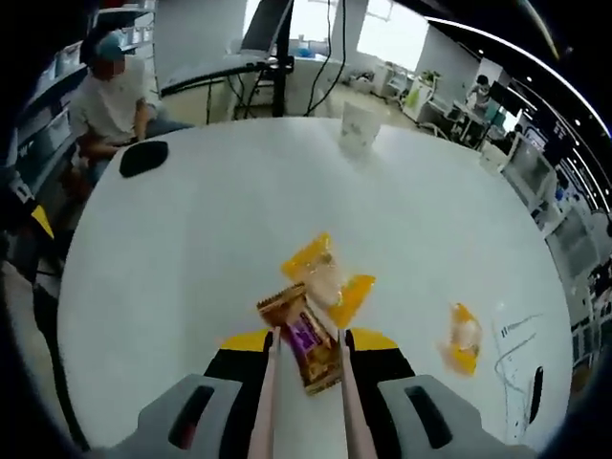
- Give an estimate of the distance between the spot at pixel [224, 96] and the yellow pack at [322, 277]. Reply in plain English.
- Measured in 3D, the distance from the spot at pixel [224, 96] to the yellow pack at [322, 277] is 2101mm.
- Give an estimate of the distance between the spot at pixel [461, 120] and the purple snack at [301, 335]. Reply in plain English.
- Measured in 3D, the distance from the spot at pixel [461, 120] to the purple snack at [301, 335] is 3910mm.
- Give an estimate of the distance between the spot at pixel [306, 317] and the spot at pixel [226, 93]. Reply in plain English.
- Measured in 3D, the distance from the spot at pixel [306, 317] to the spot at pixel [226, 93] is 2097mm.
- Give an estimate of the distance between the spot at pixel [142, 271] and the spot at pixel [340, 259]. Reply in plain English.
- Measured in 3D, the distance from the spot at pixel [142, 271] to the spot at pixel [340, 259] is 206mm.
- Depth ordering question: the yellow pack at [322, 277] in front of the purple snack at [301, 335] relative to the camera? Answer yes or no.
- No.
- Hey, which is nearer the camera, the spot at pixel [142, 271] or the spot at pixel [224, 96]? Reply in plain English.
- Looking at the spot at pixel [142, 271] and the spot at pixel [224, 96], what sits nearer the lens is the spot at pixel [142, 271].
- What's the distance to the spot at pixel [188, 249] from the camera position? Reply in plain English.
- Along the camera's viewing axis, the spot at pixel [188, 249] is 177mm out.
- Say the depth of the spot at pixel [340, 259]. Reply in plain English.
- The scene depth at the spot at pixel [340, 259] is 194mm.
